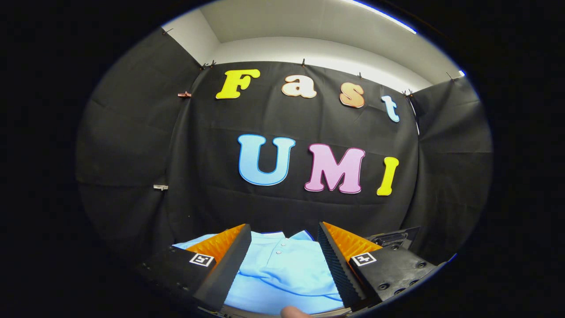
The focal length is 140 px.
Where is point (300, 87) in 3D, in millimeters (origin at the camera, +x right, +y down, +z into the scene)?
(97, -612, 865)

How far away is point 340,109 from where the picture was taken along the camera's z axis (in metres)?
0.87

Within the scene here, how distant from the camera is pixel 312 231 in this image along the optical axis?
0.83m

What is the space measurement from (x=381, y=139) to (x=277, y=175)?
795 millimetres

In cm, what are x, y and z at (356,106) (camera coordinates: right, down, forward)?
(51.2, -48.5, 88.4)

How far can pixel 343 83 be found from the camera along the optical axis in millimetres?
884

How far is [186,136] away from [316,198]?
3.198 ft

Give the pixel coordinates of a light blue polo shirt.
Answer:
[282,269]

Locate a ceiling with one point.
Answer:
(307, 22)

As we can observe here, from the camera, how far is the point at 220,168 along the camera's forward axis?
32.12 inches

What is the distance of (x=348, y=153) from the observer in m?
0.86

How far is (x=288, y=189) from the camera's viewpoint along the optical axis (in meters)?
0.83

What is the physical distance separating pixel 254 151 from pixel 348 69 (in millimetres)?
1120

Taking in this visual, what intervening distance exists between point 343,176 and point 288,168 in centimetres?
35.2

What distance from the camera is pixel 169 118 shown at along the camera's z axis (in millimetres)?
692

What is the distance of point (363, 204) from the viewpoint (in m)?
0.85
